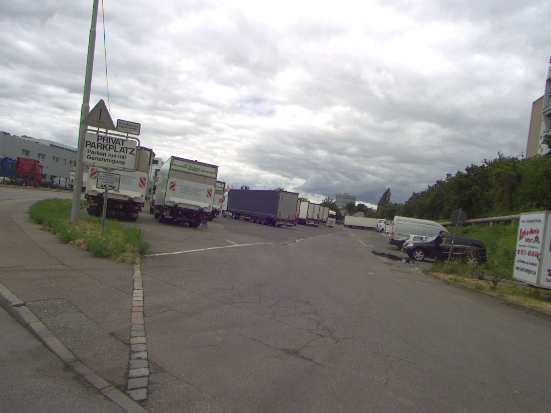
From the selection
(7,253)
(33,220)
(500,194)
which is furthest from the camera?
(500,194)

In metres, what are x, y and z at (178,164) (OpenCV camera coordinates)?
(-5.20, -2.14, 18.19)

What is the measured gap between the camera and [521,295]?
31.1 ft

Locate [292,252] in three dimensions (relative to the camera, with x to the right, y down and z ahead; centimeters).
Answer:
(70, 180, 1374)

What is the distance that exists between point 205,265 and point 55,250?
127 inches

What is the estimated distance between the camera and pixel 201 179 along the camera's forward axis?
733 inches

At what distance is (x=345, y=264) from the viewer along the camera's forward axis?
12.3 m

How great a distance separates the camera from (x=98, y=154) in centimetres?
895

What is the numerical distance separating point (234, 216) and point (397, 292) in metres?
39.9

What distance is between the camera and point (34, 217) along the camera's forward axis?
454 inches

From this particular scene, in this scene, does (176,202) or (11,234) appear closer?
(11,234)

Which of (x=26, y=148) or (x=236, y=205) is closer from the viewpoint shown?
(x=236, y=205)

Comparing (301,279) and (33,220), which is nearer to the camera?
(301,279)

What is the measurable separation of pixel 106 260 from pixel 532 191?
59.7 metres

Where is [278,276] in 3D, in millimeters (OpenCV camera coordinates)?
(70, 1571, 7883)

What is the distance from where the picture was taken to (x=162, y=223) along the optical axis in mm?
19349

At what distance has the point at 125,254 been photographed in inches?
295

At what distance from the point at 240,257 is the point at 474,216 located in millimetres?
51810

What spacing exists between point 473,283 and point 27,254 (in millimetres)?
11745

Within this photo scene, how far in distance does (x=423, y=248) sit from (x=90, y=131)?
18.8 meters

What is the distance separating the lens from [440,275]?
12130 millimetres

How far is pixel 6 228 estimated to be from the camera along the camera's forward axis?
9687 mm

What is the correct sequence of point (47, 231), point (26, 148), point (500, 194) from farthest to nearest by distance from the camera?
1. point (26, 148)
2. point (500, 194)
3. point (47, 231)
